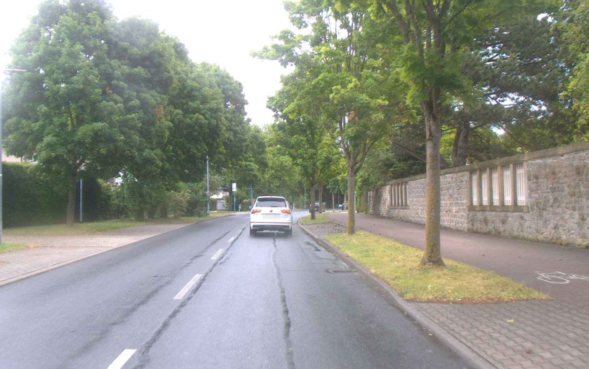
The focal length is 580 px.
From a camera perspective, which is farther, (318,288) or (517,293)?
(318,288)

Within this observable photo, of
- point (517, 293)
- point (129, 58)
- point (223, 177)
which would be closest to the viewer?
point (517, 293)

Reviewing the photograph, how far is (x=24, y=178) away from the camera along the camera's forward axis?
28.5m

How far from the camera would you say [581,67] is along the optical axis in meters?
14.8

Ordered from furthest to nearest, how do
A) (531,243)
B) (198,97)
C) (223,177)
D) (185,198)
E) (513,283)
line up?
1. (223,177)
2. (185,198)
3. (198,97)
4. (531,243)
5. (513,283)

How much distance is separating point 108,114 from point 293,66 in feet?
25.7

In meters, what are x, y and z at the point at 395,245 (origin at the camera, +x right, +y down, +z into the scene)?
(2.92, 1.67, 16.92)

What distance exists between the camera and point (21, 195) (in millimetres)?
28325

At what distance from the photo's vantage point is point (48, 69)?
23.0 meters

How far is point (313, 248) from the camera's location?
18.9 meters

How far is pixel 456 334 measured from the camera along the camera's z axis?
6704 millimetres

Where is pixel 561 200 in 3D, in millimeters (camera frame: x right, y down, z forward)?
(6825, 385, 15044)

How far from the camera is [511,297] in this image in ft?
27.4

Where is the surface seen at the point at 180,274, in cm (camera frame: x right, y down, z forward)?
(-236, 177, 1198)

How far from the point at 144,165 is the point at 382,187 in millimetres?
18319

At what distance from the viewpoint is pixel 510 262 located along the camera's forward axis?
12.0m

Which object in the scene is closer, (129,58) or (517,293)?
(517,293)

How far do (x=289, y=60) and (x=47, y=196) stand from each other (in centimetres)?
1767

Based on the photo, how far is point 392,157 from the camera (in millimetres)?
39483

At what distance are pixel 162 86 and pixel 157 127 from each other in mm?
2250

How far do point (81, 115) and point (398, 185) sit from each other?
18.4 m

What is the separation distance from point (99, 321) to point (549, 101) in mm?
27932

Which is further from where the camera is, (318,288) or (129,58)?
(129,58)
